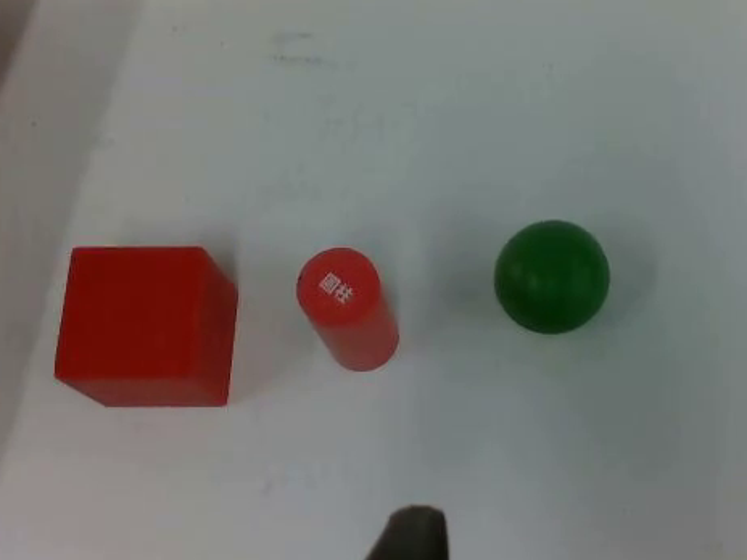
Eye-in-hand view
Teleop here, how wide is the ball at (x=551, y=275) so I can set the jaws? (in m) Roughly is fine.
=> 0.04 m
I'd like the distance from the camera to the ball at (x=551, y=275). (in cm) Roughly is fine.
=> 36 cm
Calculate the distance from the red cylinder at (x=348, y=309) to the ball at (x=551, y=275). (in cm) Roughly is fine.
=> 8 cm
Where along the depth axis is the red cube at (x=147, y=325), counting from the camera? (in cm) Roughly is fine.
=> 35 cm
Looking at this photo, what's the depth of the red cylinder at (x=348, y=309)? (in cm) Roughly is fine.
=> 34 cm
